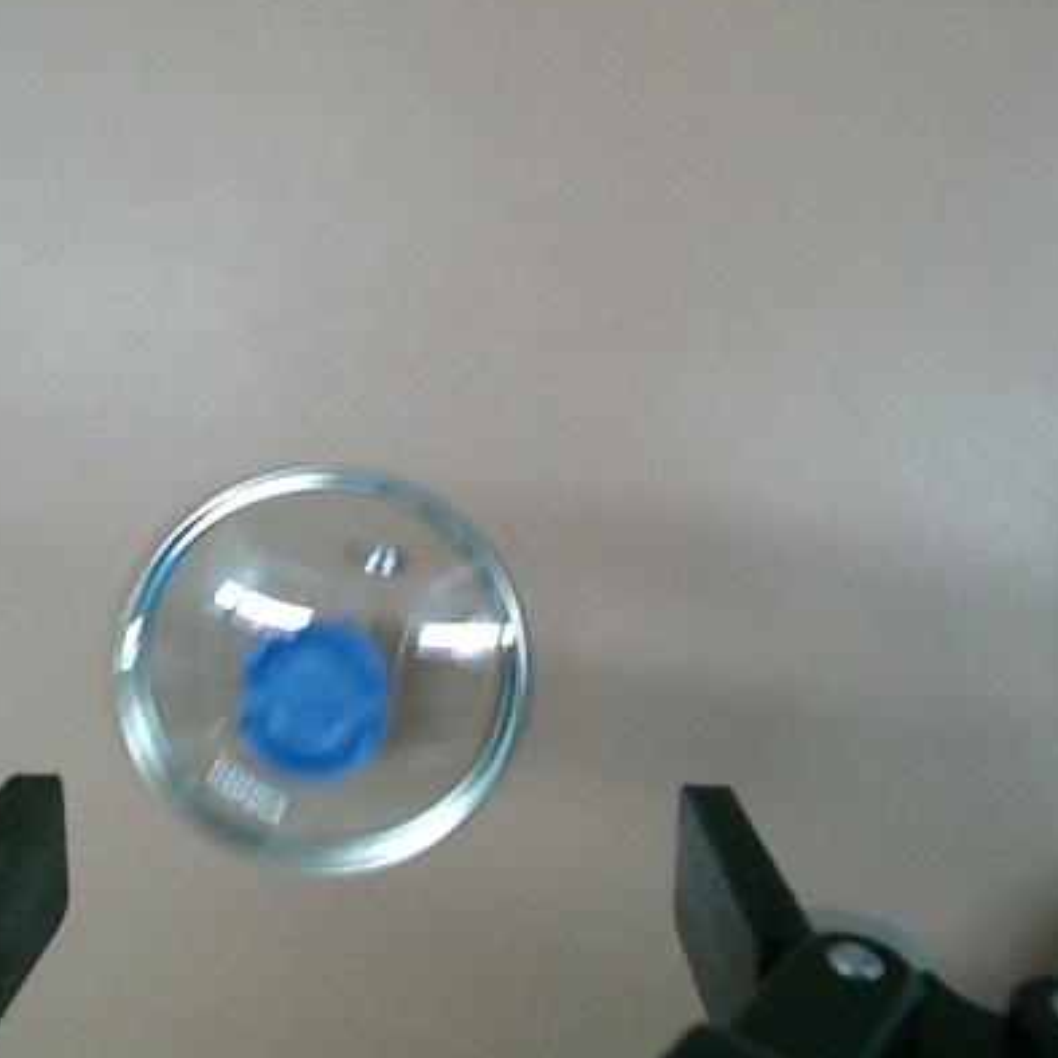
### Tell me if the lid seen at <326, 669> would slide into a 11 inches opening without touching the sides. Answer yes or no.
yes

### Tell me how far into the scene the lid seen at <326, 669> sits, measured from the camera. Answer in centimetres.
39.5 centimetres

